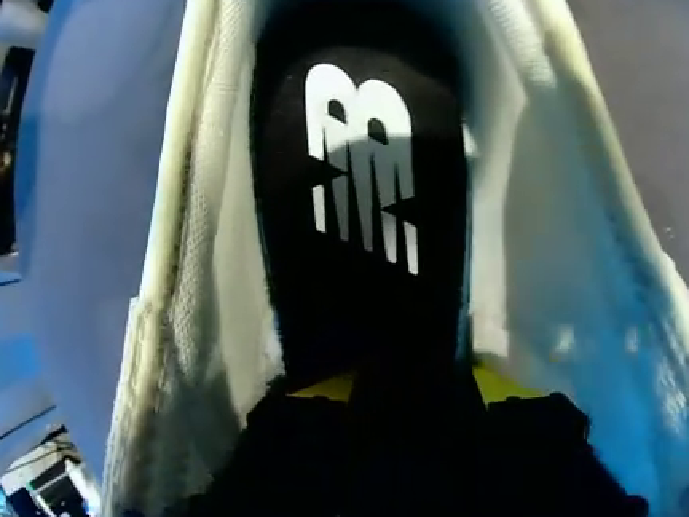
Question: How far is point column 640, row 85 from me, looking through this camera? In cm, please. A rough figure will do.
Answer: About 10cm

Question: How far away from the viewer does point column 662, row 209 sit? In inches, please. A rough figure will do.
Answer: About 4in

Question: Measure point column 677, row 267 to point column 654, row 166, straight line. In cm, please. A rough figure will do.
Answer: About 5cm

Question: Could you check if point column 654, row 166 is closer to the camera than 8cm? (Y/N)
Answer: N

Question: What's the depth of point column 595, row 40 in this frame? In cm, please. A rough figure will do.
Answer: About 10cm

